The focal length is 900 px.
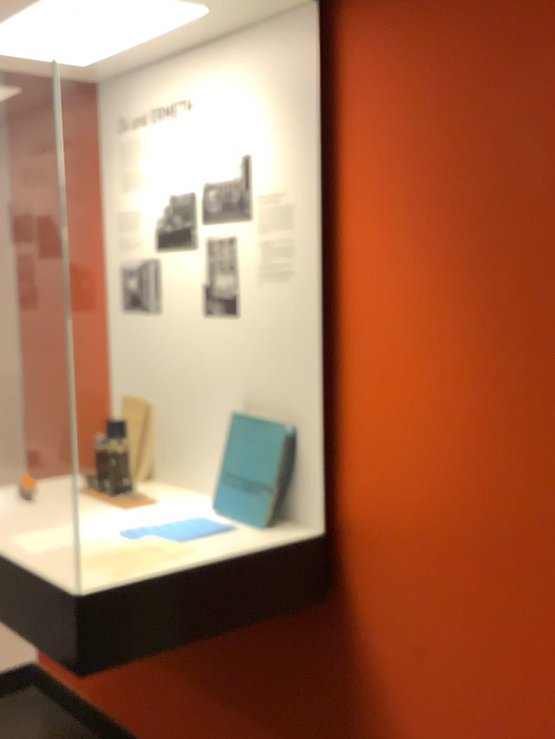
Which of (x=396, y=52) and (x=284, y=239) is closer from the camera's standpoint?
(x=396, y=52)

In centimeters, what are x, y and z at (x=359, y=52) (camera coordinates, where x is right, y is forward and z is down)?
(16, 175, -61)

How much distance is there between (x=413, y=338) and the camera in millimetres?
1706

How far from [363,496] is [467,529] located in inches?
10.4

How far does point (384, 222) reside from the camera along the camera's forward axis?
174 cm

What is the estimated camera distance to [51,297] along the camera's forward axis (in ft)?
9.69

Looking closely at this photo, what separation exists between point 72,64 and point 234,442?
3.55 ft

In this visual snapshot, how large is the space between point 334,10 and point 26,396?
1.85 m

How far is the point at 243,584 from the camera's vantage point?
1.78 m

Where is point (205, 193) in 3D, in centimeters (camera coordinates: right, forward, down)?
(-17, 217, -42)

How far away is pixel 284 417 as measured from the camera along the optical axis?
77.9 inches

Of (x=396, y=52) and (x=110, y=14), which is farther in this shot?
(x=110, y=14)

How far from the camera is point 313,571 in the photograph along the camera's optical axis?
1.90 meters

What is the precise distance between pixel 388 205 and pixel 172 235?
2.48ft

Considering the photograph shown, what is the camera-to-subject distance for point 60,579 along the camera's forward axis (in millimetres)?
1646

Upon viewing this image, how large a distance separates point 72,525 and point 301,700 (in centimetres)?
66

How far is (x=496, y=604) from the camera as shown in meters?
1.60

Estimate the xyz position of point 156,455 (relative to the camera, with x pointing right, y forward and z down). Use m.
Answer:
(-0.33, 2.45, 0.23)

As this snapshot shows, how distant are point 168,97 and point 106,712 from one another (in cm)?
184

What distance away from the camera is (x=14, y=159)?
301cm
